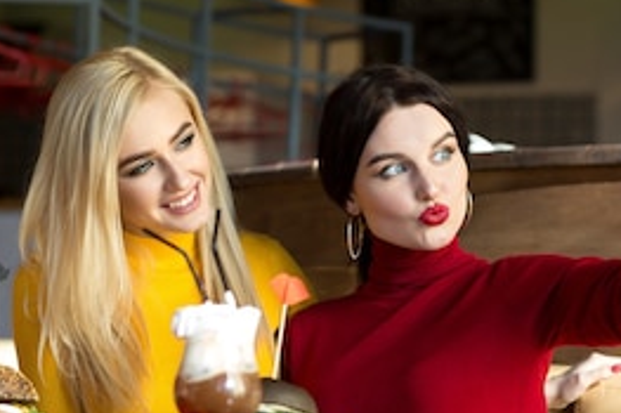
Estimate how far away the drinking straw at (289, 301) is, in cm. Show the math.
Edges: (280, 273), (280, 379)
True span ~ 13.9 cm
Span in pixels = 379 - 273 = 106 px
Focal length ~ 1780 px
Distance from the camera = focal length * true span / span in pixels = 1780 * 13.9 / 106 = 233.4 cm
